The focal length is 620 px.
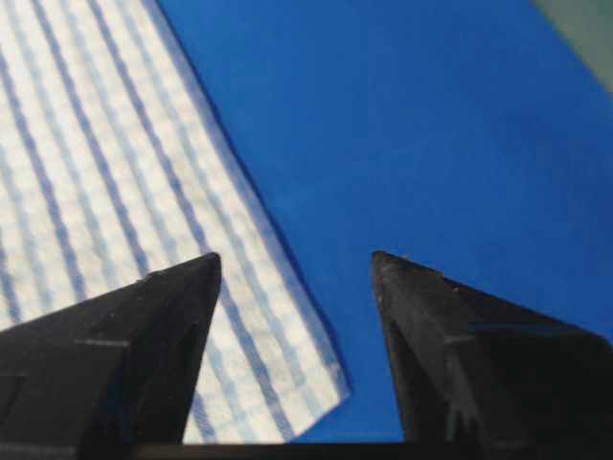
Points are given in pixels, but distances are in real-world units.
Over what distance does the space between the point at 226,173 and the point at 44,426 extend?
0.725ft

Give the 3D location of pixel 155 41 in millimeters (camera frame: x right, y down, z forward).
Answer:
(-74, -100, 315)

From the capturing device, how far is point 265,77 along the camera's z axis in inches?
12.26

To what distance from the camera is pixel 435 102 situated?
1.007 feet

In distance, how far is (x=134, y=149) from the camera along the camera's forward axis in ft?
0.942

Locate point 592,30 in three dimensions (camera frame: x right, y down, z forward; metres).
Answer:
(0.151, -0.109, 0.325)

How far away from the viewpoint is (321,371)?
0.805 ft

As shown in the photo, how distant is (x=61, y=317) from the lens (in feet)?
0.317

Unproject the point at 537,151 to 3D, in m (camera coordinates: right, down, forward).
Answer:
(0.112, -0.041, 0.295)

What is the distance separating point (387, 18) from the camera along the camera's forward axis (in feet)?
1.089

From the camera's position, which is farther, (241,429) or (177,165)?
(177,165)

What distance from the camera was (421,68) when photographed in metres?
0.317

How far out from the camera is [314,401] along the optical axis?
0.240 m

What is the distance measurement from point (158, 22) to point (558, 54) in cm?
20.8

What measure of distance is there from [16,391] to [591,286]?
0.248 metres

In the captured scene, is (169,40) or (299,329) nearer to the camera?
(299,329)

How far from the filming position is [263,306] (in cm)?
25.7

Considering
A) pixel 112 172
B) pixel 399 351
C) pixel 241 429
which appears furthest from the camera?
pixel 112 172

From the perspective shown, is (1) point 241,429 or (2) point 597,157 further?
(2) point 597,157

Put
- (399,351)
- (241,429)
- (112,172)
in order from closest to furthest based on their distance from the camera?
(399,351), (241,429), (112,172)

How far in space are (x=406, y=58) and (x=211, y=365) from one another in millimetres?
184

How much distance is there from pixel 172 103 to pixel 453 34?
151 millimetres

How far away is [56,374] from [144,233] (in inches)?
7.73
